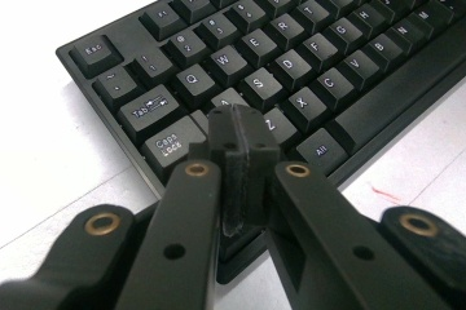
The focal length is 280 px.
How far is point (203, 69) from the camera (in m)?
0.131
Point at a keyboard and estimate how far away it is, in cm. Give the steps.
Pixel: (300, 71)
Opposite edges: (86, 98), (438, 98)
Size in the image = 438 - 86 = 352 px
Real size ~ 16.6 cm
Depth = focal length * real size / size in the image = 280 * 16.6 / 352 = 13.2 cm
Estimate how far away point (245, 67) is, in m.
0.129
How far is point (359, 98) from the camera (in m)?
0.132
